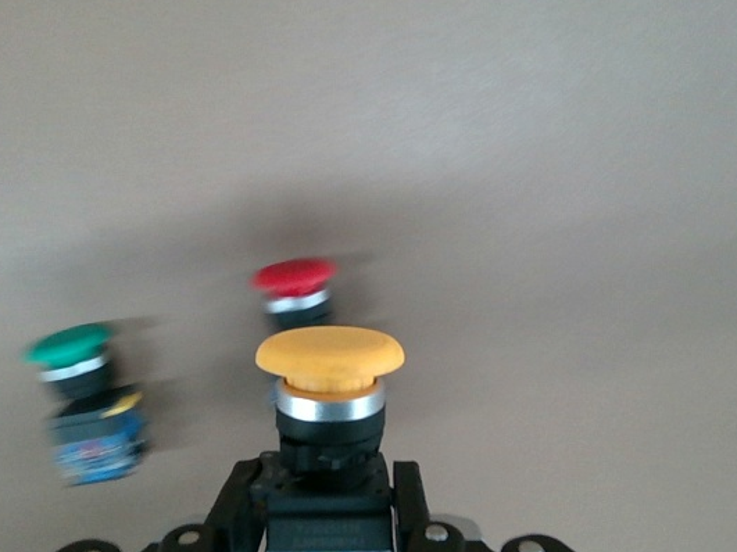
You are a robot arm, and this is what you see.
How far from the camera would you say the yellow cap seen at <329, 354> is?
146 millimeters.
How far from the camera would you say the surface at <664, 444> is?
299 millimeters.
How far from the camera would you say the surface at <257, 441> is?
301 millimeters.
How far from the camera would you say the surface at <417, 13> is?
257 millimeters.
